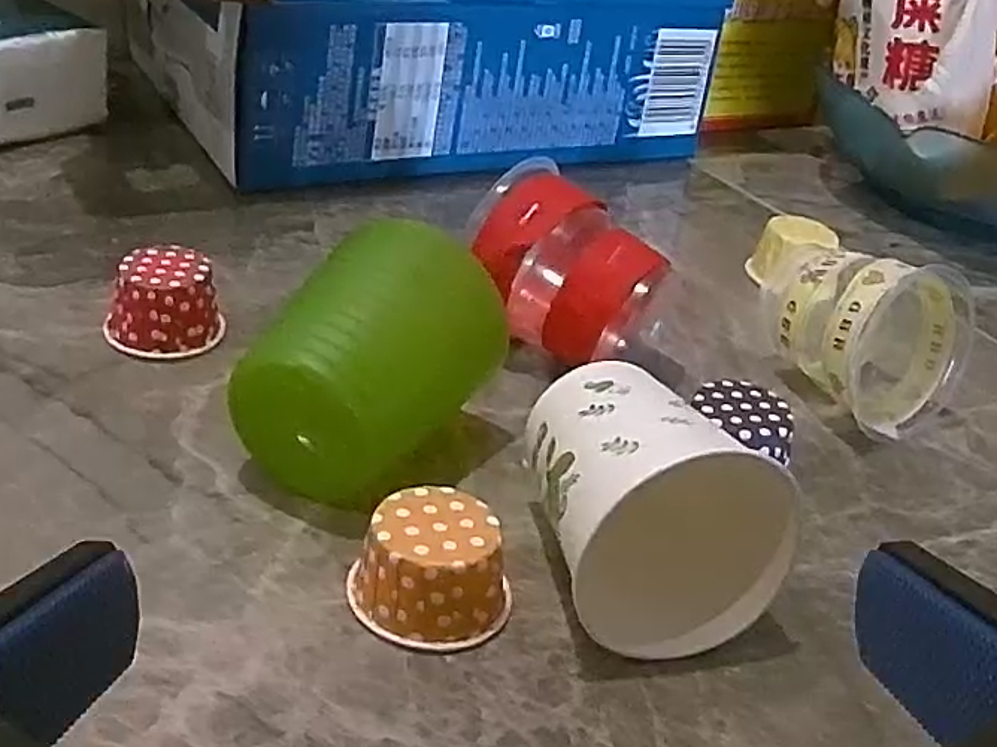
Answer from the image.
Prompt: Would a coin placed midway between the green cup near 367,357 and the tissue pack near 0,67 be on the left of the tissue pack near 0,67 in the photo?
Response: No

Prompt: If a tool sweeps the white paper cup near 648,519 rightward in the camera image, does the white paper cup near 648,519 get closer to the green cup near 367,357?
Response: No

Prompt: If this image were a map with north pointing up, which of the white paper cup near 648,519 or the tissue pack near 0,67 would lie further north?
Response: The tissue pack

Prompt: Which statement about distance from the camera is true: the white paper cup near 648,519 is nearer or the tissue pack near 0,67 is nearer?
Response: The white paper cup is nearer

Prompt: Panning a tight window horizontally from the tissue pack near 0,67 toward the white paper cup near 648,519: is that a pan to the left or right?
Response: Right

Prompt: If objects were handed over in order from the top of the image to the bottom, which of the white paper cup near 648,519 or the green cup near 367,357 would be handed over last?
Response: The white paper cup

